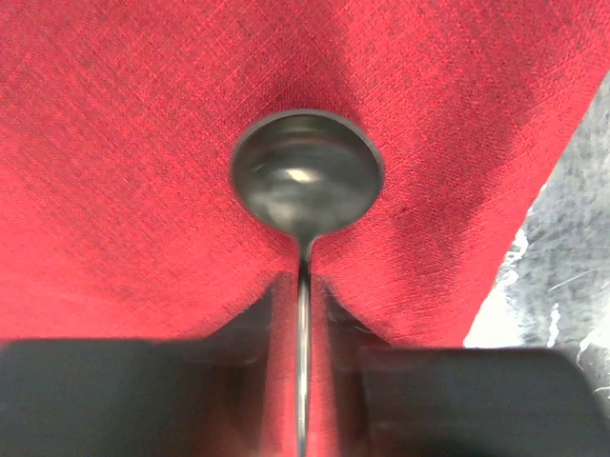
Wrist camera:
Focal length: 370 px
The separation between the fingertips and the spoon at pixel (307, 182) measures 2 inches.
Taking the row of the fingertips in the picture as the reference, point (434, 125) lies above it.
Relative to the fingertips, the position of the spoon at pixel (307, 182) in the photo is higher.
